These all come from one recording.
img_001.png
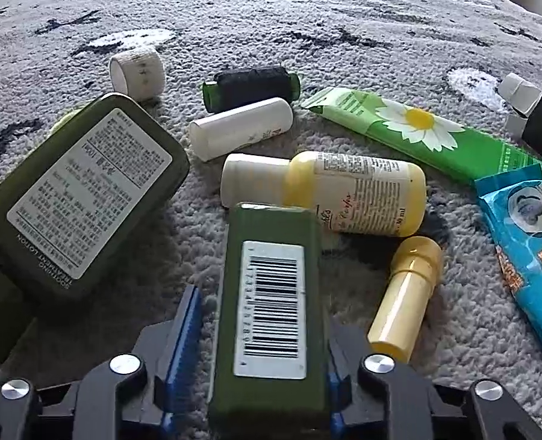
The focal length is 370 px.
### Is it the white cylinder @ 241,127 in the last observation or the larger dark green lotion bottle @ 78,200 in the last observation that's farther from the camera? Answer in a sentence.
Of the white cylinder @ 241,127 in the last observation and the larger dark green lotion bottle @ 78,200 in the last observation, the more distant from the viewpoint is the white cylinder.

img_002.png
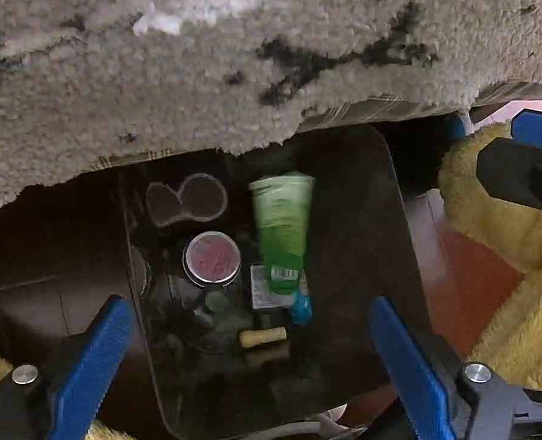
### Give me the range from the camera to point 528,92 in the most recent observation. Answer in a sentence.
The camera is separated from point 528,92 in the most recent observation by 0.257 meters.

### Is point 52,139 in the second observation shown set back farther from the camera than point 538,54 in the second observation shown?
No

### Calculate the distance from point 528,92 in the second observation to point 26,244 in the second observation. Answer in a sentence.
Point 26,244 in the second observation lies at a distance from point 528,92 in the second observation of about 0.575 meters.

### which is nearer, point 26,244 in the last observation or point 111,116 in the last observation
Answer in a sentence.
Comparing how far point 26,244 in the last observation and point 111,116 in the last observation are from the camera, the nearer is point 111,116 in the last observation.

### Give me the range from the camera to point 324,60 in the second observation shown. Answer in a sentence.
By my estimate, point 324,60 in the second observation shown is 0.150 meters from the camera.

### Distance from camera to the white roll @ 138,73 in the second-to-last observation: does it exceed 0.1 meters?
Yes

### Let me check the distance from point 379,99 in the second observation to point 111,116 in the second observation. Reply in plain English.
Straight-line distance, point 379,99 in the second observation to point 111,116 in the second observation: 0.148 meters.

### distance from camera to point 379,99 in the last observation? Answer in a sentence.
From where the picture was taken, point 379,99 in the last observation is about 0.204 meters away.

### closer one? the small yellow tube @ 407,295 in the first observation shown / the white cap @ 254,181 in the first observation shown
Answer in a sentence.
Between the small yellow tube @ 407,295 in the first observation shown and the white cap @ 254,181 in the first observation shown, the one that comes first in depth is the small yellow tube.

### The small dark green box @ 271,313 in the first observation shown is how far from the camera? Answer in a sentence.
The camera sees the small dark green box @ 271,313 in the first observation shown at a depth of 0.087 meters.

